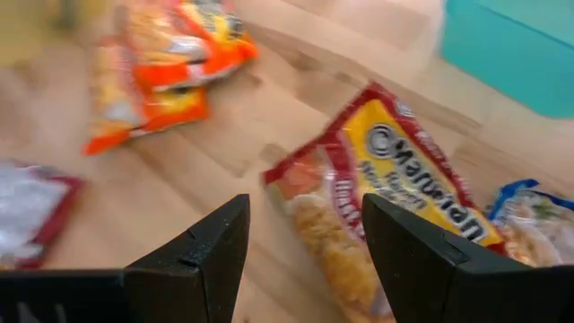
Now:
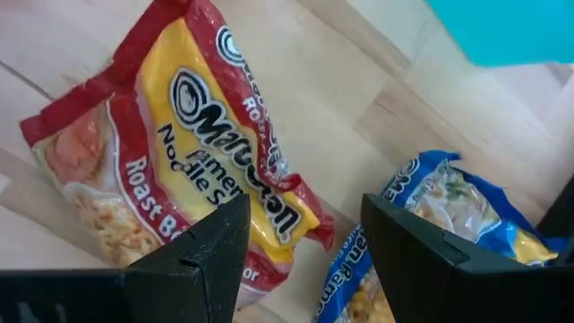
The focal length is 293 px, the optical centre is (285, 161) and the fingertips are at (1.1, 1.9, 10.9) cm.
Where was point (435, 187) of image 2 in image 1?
[519, 208]
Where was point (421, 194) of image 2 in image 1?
[505, 215]
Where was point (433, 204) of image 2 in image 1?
[521, 223]
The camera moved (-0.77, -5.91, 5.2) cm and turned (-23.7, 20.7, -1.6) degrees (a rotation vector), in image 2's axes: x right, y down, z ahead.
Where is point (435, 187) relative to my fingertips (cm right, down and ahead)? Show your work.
Match in image 1: (519, 208)
Lens distortion: small
With the camera's turn undone = (519, 208) rotated by (23.7, -20.7, 1.6) degrees = (382, 90)
Shift in y = 90 - 187 = -97 px
Pixels from centre = 90 - 161 = -71 px
Depth = (focal length * move down - pixels from centre * move ahead) / shift = (293 * (-5.91) - (-71) * 5.2) / (-97) = (-1731.63 - (-369.2)) / (-97) = -1362.43 / (-97) = 14.0 cm
Right of the camera = (x - centre x) * depth / focal length = (435 - 285) * 14.0 / 293 = 7.2 cm
Down from the camera = (y - centre y) * depth / focal length = (187 - 161) * 14.0 / 293 = 1.2 cm
Offset = (right, down, depth) - fingertips = (7.2, 1.2, 14.0) - (1.1, 1.9, 10.9) = (6.1, -0.7, 3.1) cm
Would closing now pinch that exact spot? no
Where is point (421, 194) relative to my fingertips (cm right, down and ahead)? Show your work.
Match in image 1: (505, 215)
Lens distortion: small
With the camera's turn undone = (505, 215) rotated by (23.7, -20.7, 1.6) degrees = (371, 96)
Shift in y = 96 - 194 = -98 px
Pixels from centre = 96 - 161 = -65 px
Depth = (focal length * move down - pixels from centre * move ahead) / shift = (293 * (-5.91) - (-65) * 5.2) / (-98) = (-1731.63 - (-338)) / (-98) = -1393.63 / (-98) = 14.2 cm
Right of the camera = (x - centre x) * depth / focal length = (421 - 285) * 14.2 / 293 = 6.6 cm
Down from the camera = (y - centre y) * depth / focal length = (194 - 161) * 14.2 / 293 = 1.6 cm
Offset = (right, down, depth) - fingertips = (6.6, 1.6, 14.2) - (1.1, 1.9, 10.9) = (5.5, -0.3, 3.3) cm
Would closing now pinch that exact spot? no
